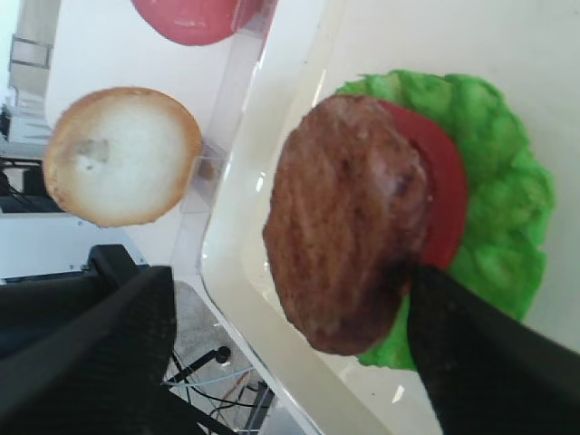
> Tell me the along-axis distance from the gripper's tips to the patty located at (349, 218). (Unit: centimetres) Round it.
1 centimetre
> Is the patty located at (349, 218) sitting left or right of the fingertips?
right
